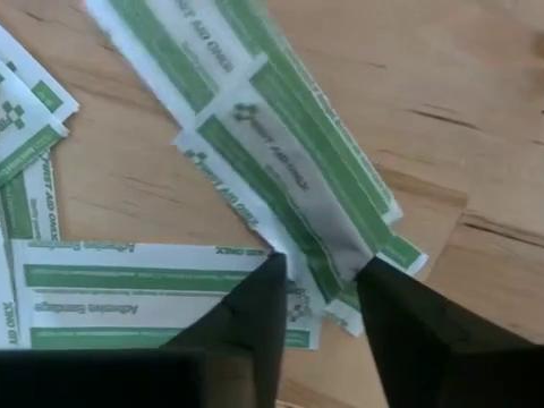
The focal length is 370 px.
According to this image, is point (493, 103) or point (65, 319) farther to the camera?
point (65, 319)

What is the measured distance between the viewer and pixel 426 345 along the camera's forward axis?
0.204ft

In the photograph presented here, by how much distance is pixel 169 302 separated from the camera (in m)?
0.111

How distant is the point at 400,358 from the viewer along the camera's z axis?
7.3cm

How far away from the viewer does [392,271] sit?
89 millimetres

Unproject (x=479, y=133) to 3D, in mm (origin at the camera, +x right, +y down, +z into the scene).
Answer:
(50, -17, 85)

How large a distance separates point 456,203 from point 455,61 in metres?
0.034

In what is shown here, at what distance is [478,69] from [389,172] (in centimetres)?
3.0

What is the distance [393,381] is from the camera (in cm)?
7.7

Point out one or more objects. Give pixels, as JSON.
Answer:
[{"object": "green-and-white strip", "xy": [297, 170]}]

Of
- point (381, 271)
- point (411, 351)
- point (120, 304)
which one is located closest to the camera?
point (411, 351)

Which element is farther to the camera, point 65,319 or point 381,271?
point 65,319

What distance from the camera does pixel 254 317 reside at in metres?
0.068

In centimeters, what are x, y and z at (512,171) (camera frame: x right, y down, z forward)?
(6.0, -0.8, 8.8)

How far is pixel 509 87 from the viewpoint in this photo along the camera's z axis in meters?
0.081

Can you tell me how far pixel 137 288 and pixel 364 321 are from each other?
6.5 cm

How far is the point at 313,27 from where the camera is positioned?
0.265 feet

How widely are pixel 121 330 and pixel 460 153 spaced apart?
108 millimetres
